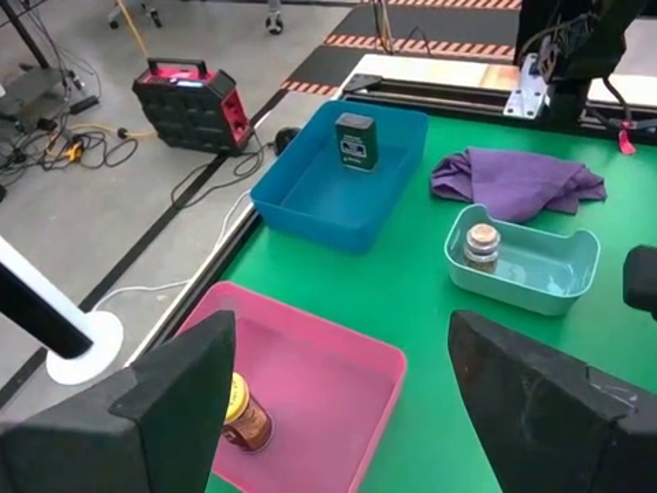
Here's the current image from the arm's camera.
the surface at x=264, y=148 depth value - 2274 mm
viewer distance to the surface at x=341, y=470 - 450 mm
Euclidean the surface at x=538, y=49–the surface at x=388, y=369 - 743 mm
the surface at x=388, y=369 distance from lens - 486 mm
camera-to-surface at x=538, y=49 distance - 890 mm
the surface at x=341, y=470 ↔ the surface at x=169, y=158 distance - 2223 mm
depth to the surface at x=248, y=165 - 2203 mm
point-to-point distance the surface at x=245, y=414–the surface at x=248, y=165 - 1903 mm
